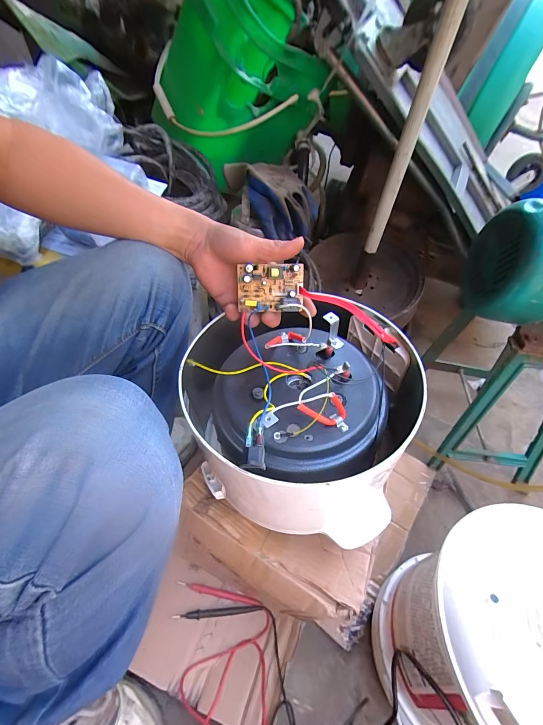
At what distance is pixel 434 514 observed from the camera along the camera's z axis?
2.154ft

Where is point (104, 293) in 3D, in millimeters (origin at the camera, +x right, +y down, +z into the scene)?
(-183, -76, 355)

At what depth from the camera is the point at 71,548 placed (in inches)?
6.83

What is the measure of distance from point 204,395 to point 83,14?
1468 mm

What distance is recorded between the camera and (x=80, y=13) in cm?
108.5

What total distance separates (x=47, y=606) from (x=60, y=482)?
74 millimetres

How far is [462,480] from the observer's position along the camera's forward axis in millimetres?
716

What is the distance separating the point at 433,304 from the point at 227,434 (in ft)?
3.293

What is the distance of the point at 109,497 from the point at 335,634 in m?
0.529

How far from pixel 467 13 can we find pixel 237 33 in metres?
0.396

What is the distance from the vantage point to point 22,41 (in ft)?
4.218

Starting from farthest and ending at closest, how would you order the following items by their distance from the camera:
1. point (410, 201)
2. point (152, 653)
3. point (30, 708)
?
1. point (410, 201)
2. point (152, 653)
3. point (30, 708)

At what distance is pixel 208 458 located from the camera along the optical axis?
43.1 centimetres

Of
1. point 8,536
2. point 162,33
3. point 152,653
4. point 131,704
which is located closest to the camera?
point 8,536

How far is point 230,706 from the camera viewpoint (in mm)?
439

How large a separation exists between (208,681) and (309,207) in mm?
780

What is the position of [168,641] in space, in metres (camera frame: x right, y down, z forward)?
(-0.152, 0.413, 0.482)

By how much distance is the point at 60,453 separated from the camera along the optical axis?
175mm

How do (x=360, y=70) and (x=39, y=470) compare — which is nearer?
(x=39, y=470)

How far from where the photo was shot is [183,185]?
0.734 meters

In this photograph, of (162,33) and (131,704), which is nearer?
(131,704)

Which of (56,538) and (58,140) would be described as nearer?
(56,538)

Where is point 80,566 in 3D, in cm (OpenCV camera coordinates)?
(-10.5, 11.2, 17.9)
